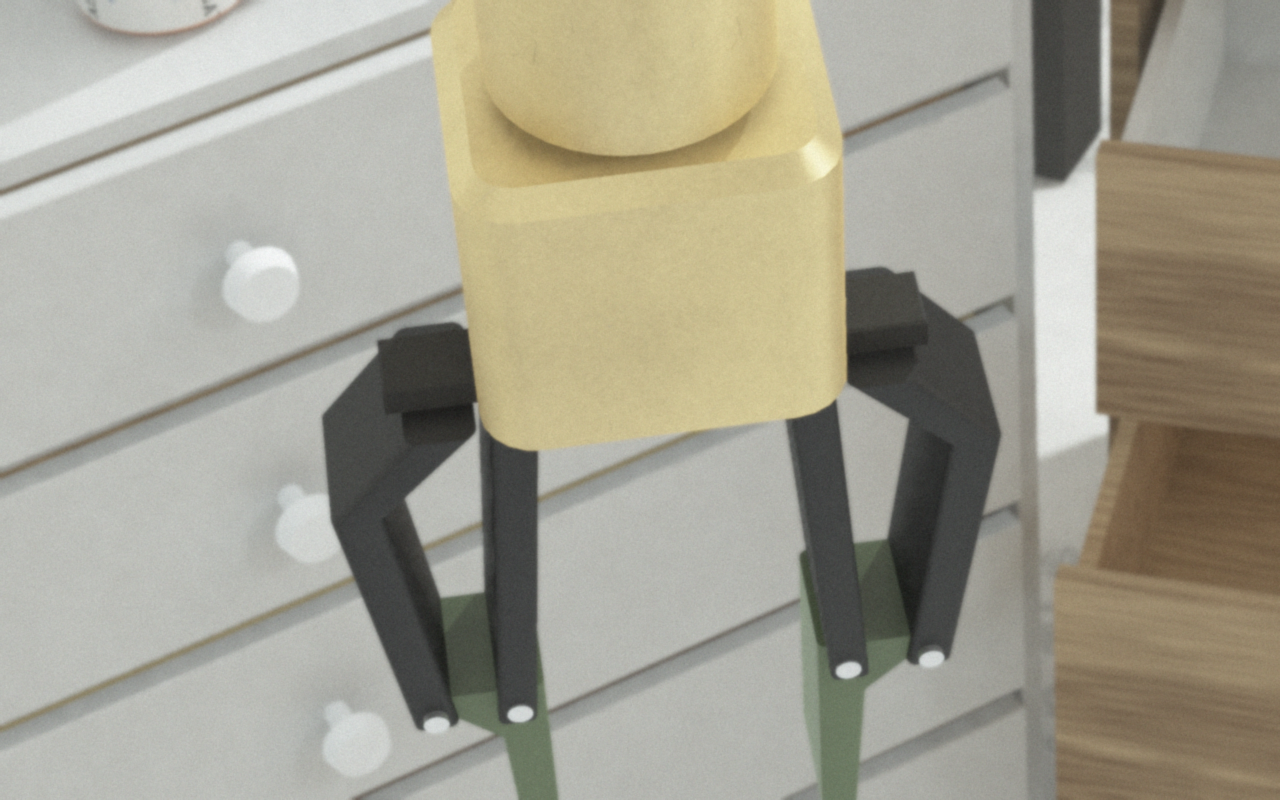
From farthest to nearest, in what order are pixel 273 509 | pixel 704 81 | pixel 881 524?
1. pixel 881 524
2. pixel 273 509
3. pixel 704 81

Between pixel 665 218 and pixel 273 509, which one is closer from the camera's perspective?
pixel 665 218

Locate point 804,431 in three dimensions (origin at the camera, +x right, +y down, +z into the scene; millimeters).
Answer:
(27, 5, 578)

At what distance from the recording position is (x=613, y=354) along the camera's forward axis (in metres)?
0.54

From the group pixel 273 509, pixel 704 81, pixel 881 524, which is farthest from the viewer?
pixel 881 524

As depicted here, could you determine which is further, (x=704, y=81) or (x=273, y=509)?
(x=273, y=509)

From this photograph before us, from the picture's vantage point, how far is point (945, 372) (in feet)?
1.92

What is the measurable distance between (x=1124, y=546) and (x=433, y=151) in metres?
0.43

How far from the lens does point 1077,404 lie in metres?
1.98

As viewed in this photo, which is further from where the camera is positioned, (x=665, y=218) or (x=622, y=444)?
(x=622, y=444)

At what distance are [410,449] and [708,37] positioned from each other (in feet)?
0.33

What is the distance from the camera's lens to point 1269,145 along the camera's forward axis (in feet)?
5.30

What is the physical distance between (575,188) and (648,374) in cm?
4.0

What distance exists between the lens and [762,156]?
519 mm

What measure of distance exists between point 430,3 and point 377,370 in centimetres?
68.5

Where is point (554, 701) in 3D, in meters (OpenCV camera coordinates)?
(-0.036, 0.128, 1.488)

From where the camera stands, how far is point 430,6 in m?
1.26

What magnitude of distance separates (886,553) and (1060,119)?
148.2cm

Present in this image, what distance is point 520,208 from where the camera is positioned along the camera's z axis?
1.699 feet

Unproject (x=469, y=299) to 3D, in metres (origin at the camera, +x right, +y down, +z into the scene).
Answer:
(-0.026, -0.015, 0.537)

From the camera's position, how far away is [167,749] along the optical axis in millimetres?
1393

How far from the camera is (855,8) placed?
1.34 meters

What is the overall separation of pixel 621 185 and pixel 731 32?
0.03 m
